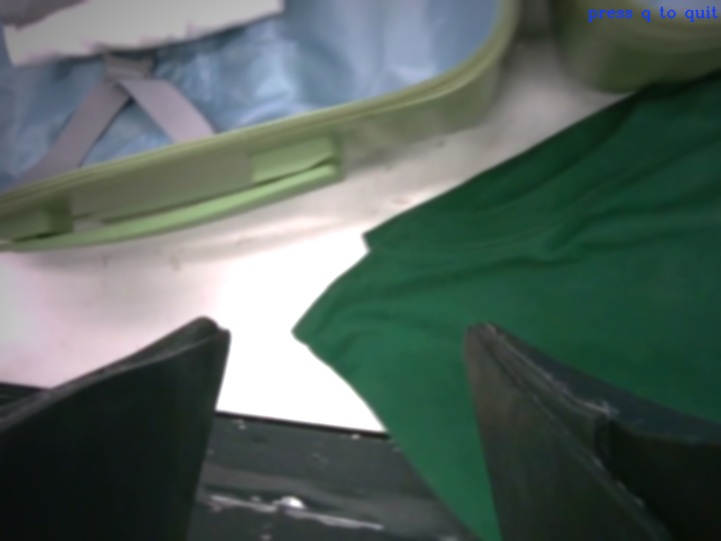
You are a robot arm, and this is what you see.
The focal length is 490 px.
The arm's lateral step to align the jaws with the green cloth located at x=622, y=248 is 15 cm right.
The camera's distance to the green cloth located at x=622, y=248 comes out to 27 cm.
